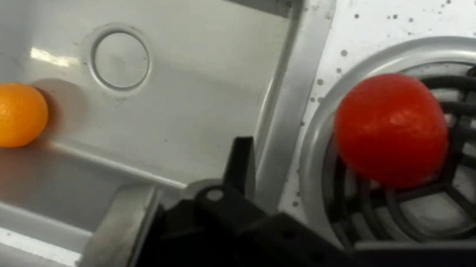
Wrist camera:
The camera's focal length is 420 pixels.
Question: Keeping the camera still, which direction would the red tomato seen at (x=390, y=121) have to move to be centred left-to-right in the image? Answer left or right.
Answer: left

Question: If the gripper fingers can only open to 6.5 centimeters, is the red tomato seen at (x=390, y=121) narrow enough to fit between them?
Answer: yes

